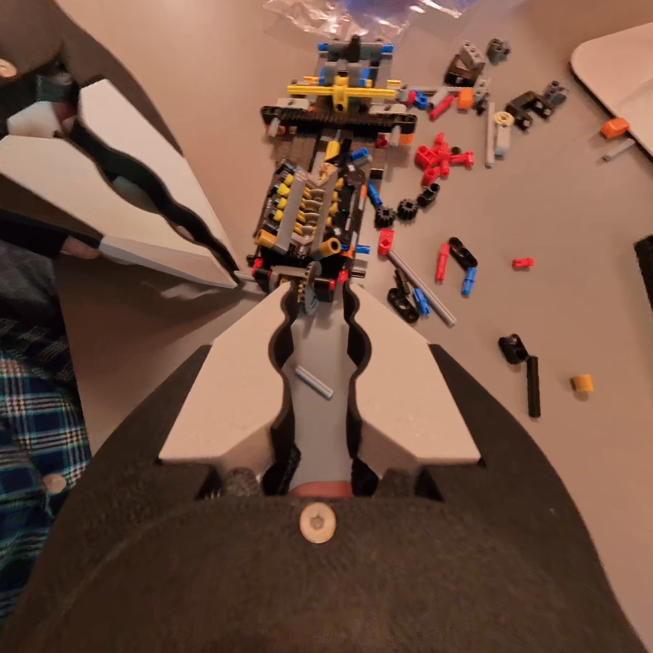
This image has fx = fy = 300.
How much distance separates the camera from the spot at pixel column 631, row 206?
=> 192 mm.
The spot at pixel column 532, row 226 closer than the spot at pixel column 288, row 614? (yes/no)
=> No.
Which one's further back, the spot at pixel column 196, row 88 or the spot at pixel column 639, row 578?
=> The spot at pixel column 196, row 88.
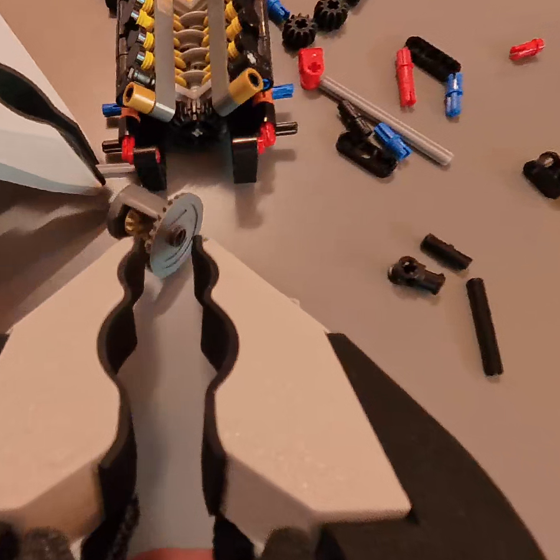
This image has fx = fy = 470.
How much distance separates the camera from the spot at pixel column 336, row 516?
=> 66 mm.
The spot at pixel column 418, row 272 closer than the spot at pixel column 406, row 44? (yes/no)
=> Yes.
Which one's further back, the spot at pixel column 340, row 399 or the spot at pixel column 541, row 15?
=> The spot at pixel column 541, row 15.
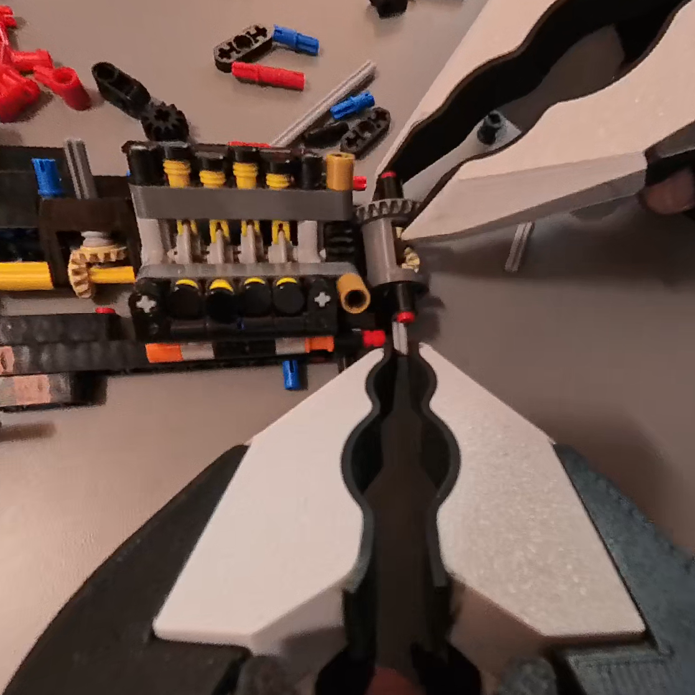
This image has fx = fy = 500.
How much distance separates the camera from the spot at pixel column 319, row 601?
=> 65 mm.
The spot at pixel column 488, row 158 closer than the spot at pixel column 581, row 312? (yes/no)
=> Yes.
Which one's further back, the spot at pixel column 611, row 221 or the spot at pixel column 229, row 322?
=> The spot at pixel column 611, row 221.
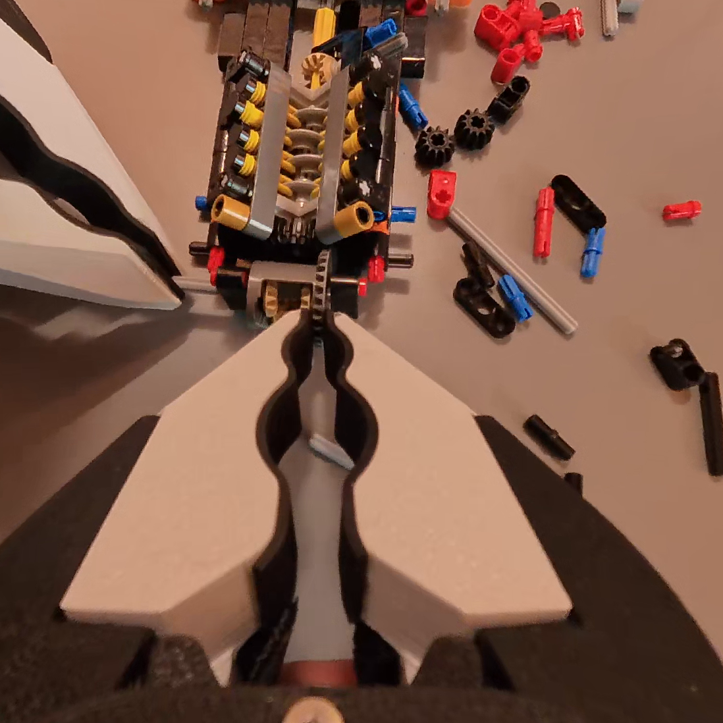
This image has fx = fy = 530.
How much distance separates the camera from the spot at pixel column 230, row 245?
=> 159 mm.
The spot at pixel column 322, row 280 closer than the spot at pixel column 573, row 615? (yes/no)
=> No.
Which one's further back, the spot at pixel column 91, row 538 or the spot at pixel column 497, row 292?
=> The spot at pixel column 497, row 292.
